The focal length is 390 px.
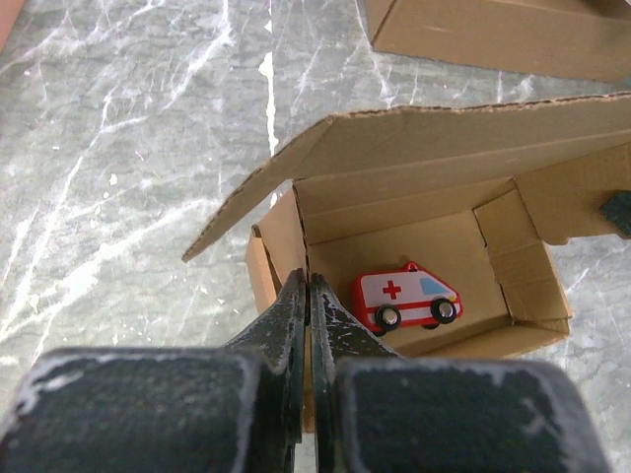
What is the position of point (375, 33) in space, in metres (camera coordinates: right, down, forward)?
(0.048, -0.161, 0.301)

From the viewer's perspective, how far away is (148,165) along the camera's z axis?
247 mm

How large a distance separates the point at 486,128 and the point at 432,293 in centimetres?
14.5

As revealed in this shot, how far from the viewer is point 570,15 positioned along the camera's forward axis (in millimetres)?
290

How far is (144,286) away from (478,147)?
0.194 metres

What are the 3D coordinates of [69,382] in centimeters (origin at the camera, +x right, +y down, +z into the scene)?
(-2.0, 1.2, 3.1)

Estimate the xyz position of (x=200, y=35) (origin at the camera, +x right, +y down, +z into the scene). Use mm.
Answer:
(-83, -148, 279)

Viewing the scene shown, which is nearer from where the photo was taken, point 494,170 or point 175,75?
point 494,170

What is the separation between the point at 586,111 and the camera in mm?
131

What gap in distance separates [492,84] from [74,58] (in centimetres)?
32.6

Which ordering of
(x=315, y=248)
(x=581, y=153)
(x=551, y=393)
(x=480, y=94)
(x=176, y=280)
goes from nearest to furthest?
(x=551, y=393), (x=581, y=153), (x=176, y=280), (x=315, y=248), (x=480, y=94)

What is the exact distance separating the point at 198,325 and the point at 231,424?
213 millimetres

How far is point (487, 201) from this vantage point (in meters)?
0.274

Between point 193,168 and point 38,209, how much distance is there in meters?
0.093

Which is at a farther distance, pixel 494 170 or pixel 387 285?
pixel 387 285

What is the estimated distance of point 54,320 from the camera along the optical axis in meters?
0.214

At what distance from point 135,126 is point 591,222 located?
277mm

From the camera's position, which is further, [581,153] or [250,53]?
[250,53]

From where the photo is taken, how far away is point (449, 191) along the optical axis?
0.217 metres

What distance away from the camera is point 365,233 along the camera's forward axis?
0.265m

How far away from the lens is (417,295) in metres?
0.246

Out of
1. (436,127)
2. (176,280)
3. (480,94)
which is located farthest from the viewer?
(480,94)

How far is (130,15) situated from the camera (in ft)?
0.887
